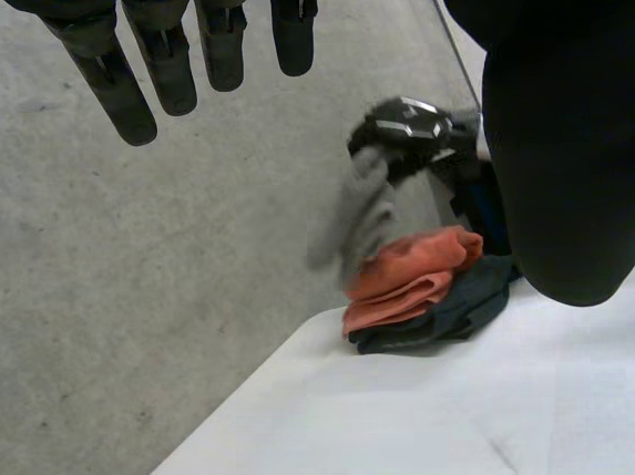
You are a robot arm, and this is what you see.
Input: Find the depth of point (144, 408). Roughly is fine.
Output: 65 cm.
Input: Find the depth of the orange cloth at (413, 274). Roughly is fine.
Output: 60 cm.
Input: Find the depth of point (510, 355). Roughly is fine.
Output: 50 cm.
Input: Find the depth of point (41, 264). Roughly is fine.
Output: 60 cm.
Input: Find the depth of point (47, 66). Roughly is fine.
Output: 69 cm.
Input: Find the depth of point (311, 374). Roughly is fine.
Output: 69 cm.
